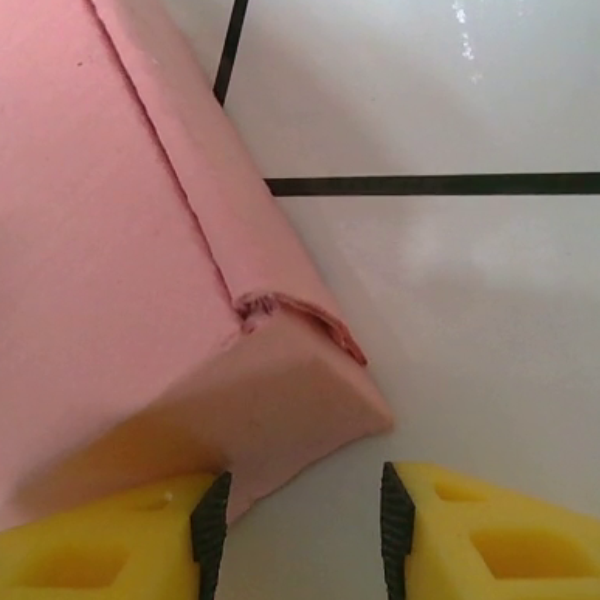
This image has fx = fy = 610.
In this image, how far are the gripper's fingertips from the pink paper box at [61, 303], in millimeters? around 46 mm
